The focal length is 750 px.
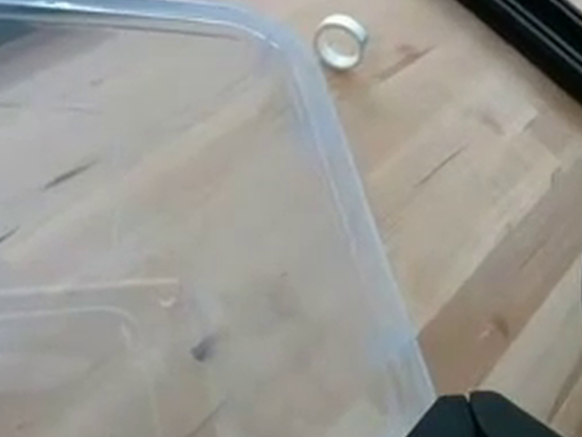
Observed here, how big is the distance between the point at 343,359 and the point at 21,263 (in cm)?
16.1

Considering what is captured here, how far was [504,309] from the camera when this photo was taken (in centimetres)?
42.9

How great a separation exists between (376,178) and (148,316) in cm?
16.9

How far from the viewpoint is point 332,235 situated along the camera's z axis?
0.429 metres

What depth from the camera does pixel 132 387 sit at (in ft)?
1.138

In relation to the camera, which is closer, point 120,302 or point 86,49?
point 120,302

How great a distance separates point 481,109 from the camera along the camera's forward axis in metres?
0.533

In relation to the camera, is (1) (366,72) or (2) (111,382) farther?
(1) (366,72)

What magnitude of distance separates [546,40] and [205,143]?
0.294 metres

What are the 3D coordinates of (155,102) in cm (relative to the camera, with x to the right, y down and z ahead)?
(-7.5, -6.5, 45.3)

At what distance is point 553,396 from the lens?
1.313 feet

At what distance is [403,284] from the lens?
42.2cm

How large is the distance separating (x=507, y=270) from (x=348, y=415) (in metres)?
0.150

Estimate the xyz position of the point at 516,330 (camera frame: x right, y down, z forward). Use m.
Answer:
(0.133, 0.065, 0.423)

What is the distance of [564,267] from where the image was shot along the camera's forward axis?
46.3 cm

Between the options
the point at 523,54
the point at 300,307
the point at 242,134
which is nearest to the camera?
the point at 300,307

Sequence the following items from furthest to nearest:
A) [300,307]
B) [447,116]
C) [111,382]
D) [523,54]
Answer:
[523,54] → [447,116] → [300,307] → [111,382]

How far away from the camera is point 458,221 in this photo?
46.1 cm

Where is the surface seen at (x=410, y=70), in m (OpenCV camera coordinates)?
(0.086, -0.105, 0.536)

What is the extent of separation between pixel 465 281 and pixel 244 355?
14.5 centimetres

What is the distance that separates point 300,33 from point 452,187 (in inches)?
5.90

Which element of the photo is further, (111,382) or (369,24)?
(369,24)

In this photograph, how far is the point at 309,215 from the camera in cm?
43.4
